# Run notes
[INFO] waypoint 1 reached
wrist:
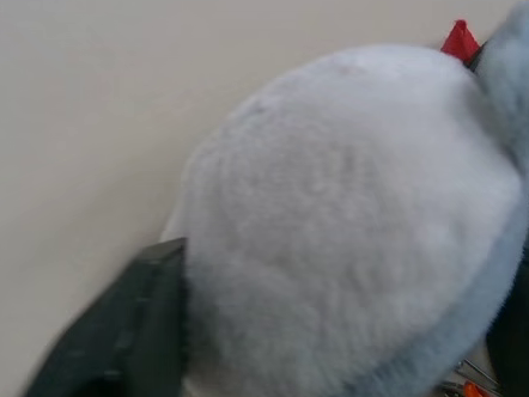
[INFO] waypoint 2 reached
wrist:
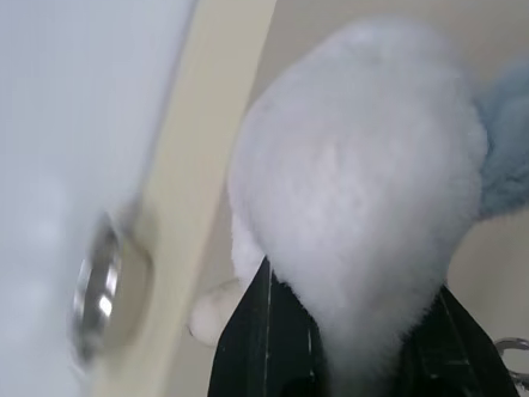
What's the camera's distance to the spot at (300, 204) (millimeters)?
65
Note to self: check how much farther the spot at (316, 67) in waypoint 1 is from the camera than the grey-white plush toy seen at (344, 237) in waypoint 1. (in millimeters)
23
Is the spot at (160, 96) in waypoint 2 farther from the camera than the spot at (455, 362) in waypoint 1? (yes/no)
yes
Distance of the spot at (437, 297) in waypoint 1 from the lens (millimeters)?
65
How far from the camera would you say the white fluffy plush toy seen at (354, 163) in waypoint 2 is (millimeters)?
63
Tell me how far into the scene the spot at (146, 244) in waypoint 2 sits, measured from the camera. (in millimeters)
547
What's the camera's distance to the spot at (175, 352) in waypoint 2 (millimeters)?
448
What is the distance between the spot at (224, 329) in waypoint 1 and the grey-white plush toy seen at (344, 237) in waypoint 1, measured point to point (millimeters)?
27
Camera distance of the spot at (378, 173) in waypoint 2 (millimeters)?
61
